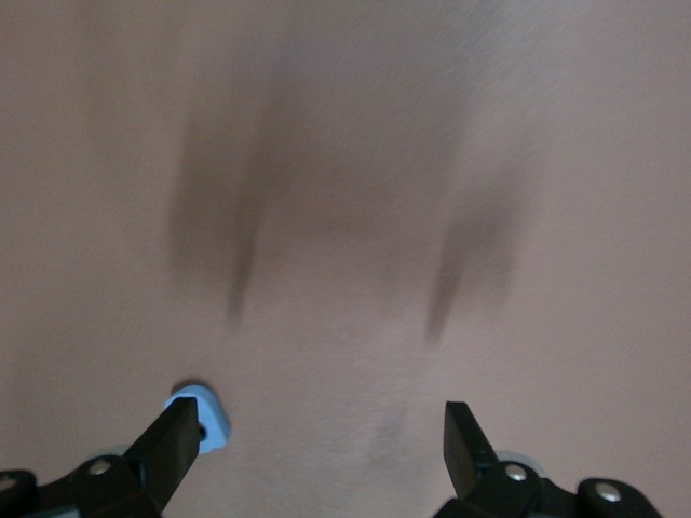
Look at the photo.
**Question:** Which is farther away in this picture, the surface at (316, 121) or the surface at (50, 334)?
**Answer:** surface at (50, 334)

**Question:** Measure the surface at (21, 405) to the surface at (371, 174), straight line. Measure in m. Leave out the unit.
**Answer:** 0.221

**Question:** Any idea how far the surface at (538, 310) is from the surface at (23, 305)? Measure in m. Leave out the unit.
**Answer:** 0.255

